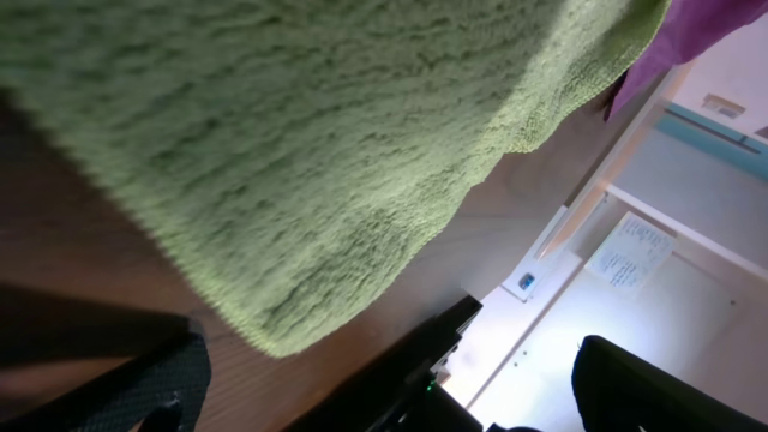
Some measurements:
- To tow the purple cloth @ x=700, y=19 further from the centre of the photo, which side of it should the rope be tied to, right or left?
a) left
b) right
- b
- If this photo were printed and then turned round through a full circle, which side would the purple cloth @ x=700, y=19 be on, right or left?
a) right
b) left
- a
